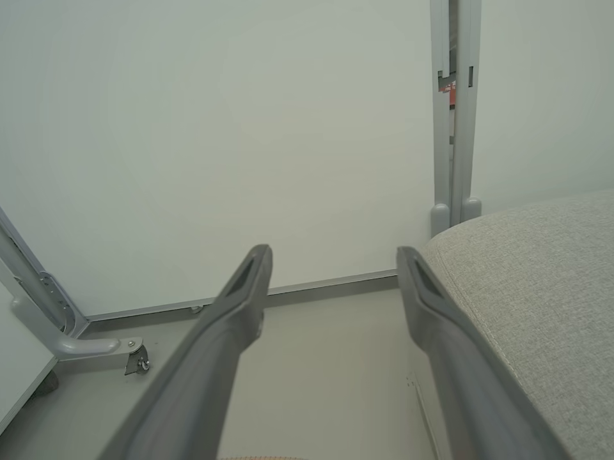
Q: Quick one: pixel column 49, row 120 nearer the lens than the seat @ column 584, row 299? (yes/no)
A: No
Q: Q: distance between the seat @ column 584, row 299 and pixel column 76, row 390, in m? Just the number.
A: 0.951
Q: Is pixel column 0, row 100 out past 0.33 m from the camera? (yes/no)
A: Yes
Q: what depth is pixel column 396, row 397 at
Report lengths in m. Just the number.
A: 0.581
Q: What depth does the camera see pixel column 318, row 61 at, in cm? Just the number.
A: 52.3
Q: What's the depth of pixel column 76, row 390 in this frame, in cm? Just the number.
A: 71.6
